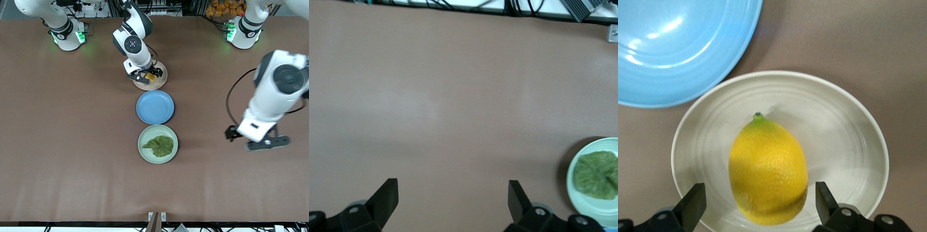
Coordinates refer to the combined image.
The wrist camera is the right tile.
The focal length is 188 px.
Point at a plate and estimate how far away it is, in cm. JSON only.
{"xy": [850, 140], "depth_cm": 17.0}
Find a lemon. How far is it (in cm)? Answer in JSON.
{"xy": [768, 172], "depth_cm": 13.6}
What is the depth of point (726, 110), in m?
0.173
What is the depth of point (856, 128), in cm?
16.3
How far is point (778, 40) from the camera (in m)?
0.156
